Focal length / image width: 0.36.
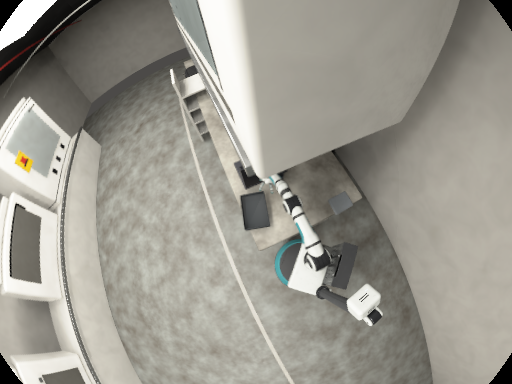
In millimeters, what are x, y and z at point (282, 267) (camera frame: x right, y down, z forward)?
(301, 857, 1933)

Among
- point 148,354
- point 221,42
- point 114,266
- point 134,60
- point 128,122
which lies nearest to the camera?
point 221,42

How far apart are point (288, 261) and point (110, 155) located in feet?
14.619

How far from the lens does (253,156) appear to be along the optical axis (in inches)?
24.51

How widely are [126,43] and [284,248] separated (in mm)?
8482

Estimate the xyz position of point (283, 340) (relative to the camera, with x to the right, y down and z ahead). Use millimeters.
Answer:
(351, 1897, 1767)

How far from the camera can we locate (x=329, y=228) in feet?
7.539

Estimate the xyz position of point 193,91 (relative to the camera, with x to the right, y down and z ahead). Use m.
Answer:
(-0.874, -1.406, 2.178)

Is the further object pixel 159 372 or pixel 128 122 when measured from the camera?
pixel 128 122

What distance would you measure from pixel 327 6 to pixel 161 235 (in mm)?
2961

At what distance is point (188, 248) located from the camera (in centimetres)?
237.2

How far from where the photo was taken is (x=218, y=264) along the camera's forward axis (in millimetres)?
2254

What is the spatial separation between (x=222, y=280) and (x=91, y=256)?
2.533 m

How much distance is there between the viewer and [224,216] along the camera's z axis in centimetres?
251.2

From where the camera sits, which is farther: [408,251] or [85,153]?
[85,153]

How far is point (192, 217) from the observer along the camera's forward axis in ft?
8.367

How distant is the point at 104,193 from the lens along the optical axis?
115.56 inches

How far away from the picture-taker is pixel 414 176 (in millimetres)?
1379

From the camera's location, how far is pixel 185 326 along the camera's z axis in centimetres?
191.7

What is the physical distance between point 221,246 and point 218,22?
2.391 meters

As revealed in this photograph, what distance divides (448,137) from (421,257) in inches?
59.47

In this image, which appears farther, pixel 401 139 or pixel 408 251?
pixel 408 251

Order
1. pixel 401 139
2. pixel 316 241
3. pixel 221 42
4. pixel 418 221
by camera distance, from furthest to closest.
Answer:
1. pixel 418 221
2. pixel 401 139
3. pixel 316 241
4. pixel 221 42
